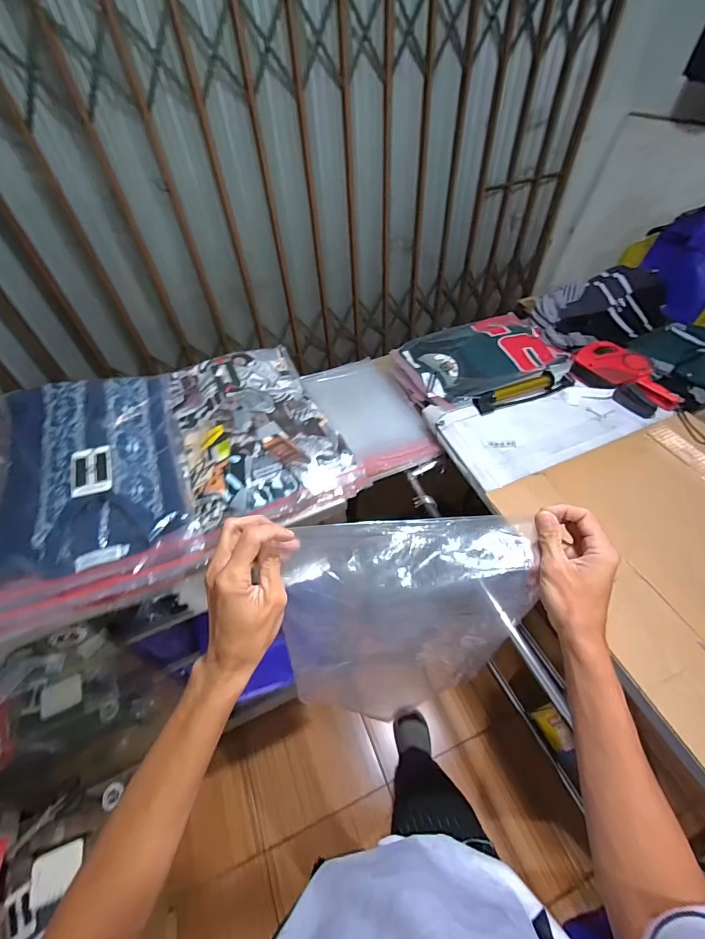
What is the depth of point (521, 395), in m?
0.89
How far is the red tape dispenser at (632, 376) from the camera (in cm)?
88.8
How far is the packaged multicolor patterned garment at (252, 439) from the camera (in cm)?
72.2
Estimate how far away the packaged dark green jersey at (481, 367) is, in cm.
101.1
